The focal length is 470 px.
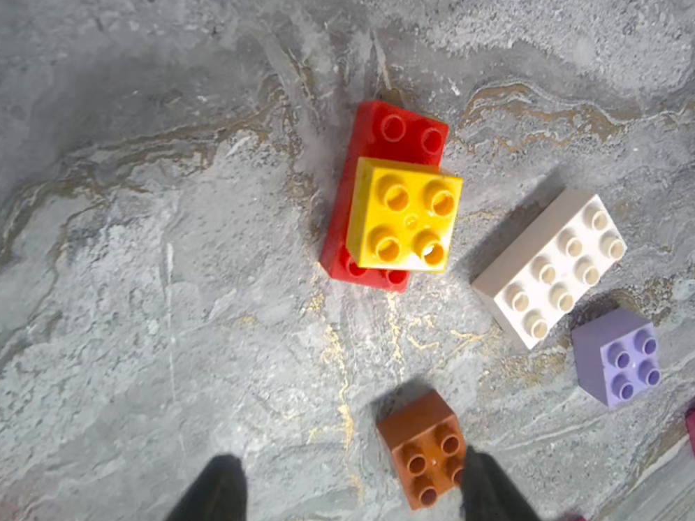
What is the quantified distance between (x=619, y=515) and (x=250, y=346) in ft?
0.769

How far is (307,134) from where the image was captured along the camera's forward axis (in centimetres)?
17.7

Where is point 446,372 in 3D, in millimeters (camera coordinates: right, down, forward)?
(46, 47, 221)

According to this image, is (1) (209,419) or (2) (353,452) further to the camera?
(2) (353,452)

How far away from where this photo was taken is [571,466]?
25.6 cm

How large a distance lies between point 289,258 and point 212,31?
8.3 cm

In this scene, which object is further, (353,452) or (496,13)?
(353,452)

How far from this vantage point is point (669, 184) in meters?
0.229

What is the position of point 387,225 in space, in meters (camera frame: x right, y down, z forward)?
(0.013, -0.011, 0.154)

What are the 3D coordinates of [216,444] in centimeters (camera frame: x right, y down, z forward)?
(-5.3, 6.9, 19.8)

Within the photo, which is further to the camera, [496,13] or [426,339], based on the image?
[426,339]

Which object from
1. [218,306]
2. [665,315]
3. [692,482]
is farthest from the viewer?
[692,482]

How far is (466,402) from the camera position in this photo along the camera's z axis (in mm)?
228

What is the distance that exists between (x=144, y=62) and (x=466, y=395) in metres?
0.189

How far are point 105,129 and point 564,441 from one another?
25.2 cm

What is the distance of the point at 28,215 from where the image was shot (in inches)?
6.27

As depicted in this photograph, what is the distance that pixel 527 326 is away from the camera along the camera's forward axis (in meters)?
0.202

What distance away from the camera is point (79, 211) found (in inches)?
6.42

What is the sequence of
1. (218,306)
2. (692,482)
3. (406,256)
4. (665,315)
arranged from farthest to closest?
(692,482)
(665,315)
(218,306)
(406,256)

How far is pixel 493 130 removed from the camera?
197 millimetres

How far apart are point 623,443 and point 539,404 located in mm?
64

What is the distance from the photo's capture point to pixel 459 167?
0.648 ft

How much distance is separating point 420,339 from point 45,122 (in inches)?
6.45
